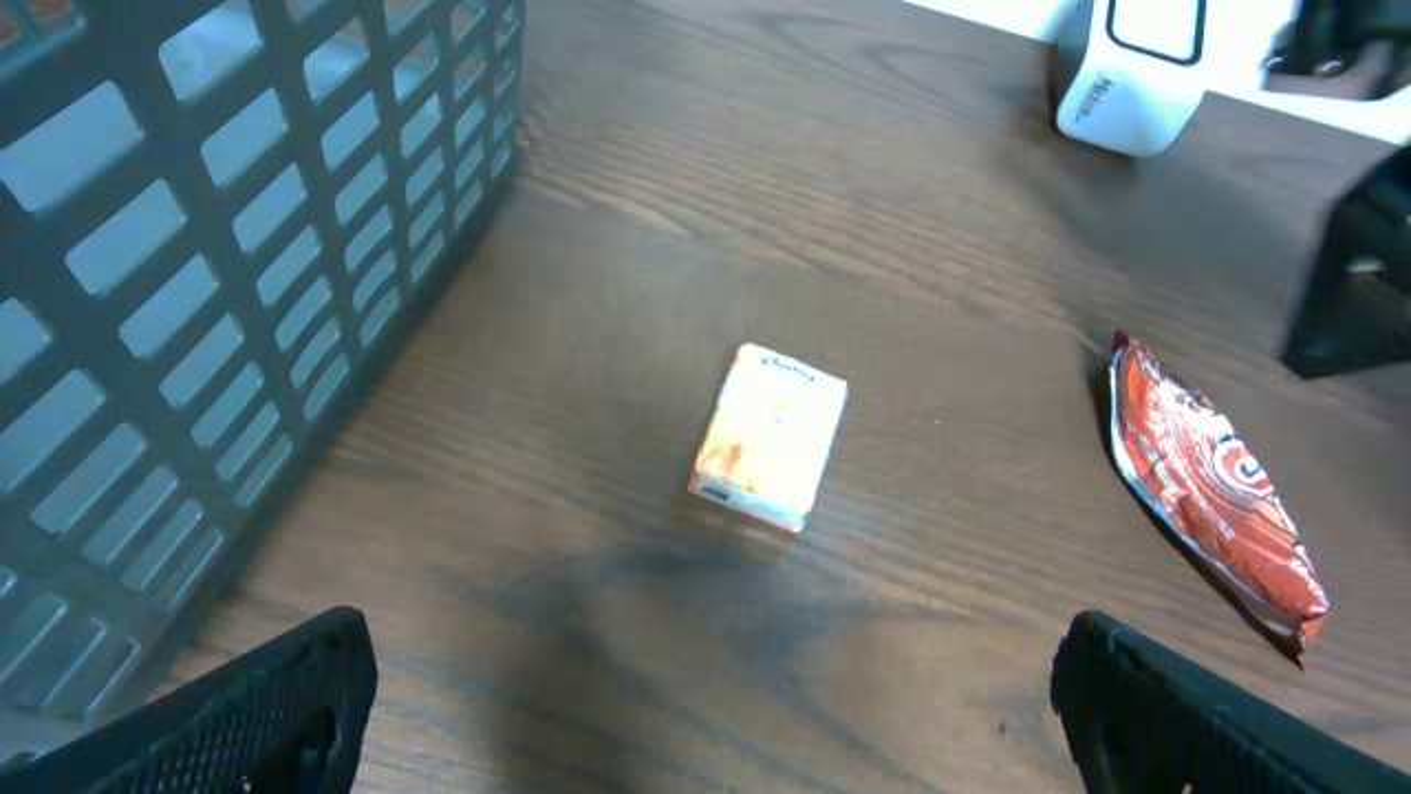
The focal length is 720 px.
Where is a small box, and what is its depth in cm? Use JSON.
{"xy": [766, 444], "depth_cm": 30.8}
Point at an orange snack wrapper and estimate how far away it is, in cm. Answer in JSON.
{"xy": [1187, 466], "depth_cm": 34.0}
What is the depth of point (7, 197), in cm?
11.9
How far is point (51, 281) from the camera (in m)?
0.132
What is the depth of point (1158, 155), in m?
0.529
